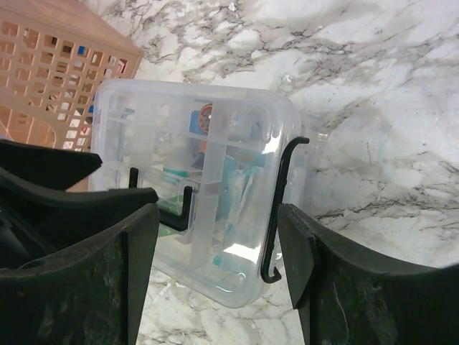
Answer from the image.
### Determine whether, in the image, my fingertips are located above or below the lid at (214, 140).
below

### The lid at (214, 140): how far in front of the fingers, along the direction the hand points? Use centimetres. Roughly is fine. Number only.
8

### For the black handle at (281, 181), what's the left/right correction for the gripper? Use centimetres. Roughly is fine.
4 right

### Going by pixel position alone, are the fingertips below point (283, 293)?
no

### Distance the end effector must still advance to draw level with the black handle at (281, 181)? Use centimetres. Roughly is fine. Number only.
4

